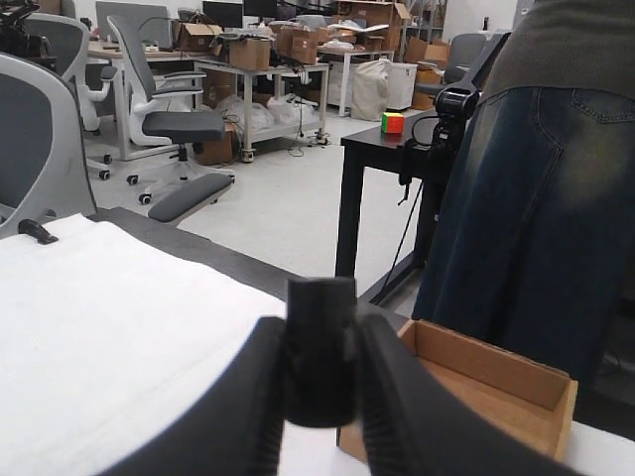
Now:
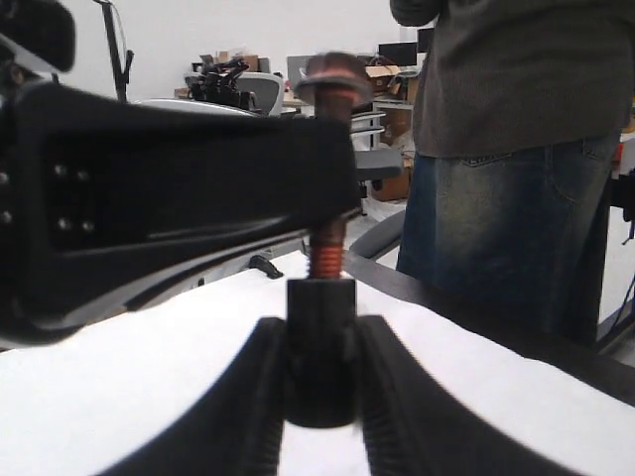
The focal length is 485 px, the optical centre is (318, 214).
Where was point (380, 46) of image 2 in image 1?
[204, 3]
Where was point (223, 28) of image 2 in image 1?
out of view
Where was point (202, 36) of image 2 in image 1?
out of view
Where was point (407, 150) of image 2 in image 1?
[230, 114]
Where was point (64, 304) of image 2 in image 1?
out of view
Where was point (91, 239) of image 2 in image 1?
out of view
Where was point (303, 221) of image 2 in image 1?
moved
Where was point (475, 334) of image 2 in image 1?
[249, 287]
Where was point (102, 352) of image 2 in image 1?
out of view
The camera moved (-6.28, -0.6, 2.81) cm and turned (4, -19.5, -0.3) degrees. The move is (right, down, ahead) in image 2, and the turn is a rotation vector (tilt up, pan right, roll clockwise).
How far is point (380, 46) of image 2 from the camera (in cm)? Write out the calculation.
Same point in image 1: (204, 3)
Lens distortion: small
With the camera's turn undone = (204, 3) rotated by (-4, 19.5, 0.3) degrees = (373, 46)
Shift in x = 373 - 380 = -7 px, too small to triangulate
Estimated depth ≈ 583.3 cm
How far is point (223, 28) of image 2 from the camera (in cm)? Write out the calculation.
Same point in image 1: out of view, so can't triangulate
Estimated depth ≈ 474.3 cm
